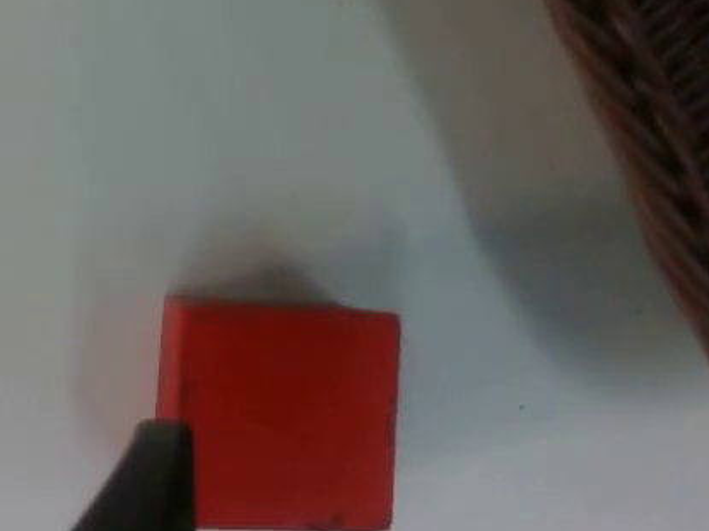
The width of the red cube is 2.0 inches.
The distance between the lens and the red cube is 8.8 inches.
